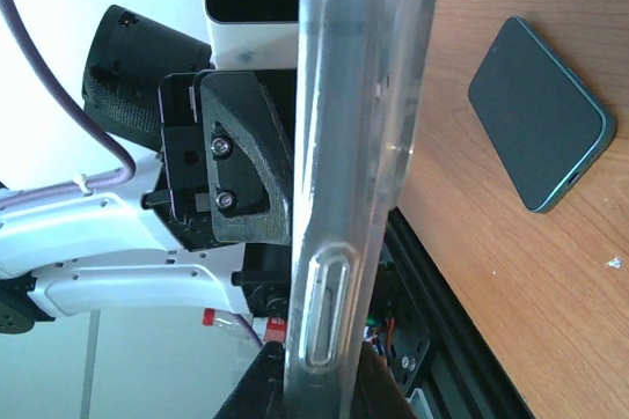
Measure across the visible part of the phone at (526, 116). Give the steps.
True span ~ 7.3 cm
Edge pixels: (494, 146), (574, 72)
Apparent span = sqrt((574 - 494)**2 + (146 - 72)**2) = 109 px
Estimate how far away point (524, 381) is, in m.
0.260
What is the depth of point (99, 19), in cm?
59.5
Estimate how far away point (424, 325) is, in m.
0.364
